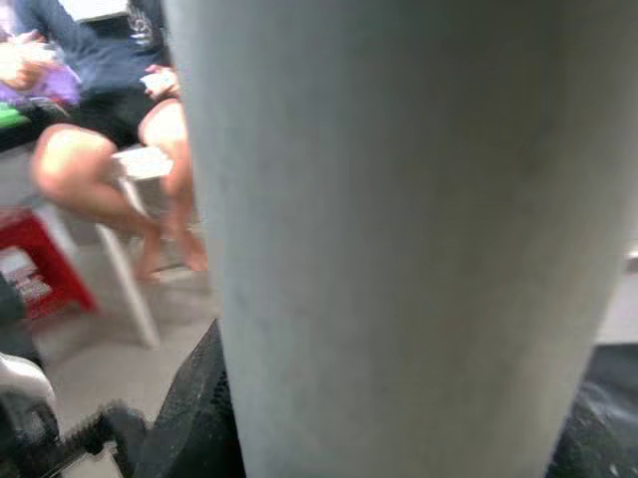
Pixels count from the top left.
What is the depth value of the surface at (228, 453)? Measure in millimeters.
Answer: That's 61 millimeters.
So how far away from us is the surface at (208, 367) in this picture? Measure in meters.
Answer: Close to 0.065 meters.
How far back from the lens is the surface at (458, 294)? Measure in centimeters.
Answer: 4.8 centimeters.
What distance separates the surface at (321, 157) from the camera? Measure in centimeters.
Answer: About 4.4 centimeters from the camera.
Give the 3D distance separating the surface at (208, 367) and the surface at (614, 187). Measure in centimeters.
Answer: Around 6.1 centimeters.
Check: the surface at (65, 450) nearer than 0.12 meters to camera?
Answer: Nope
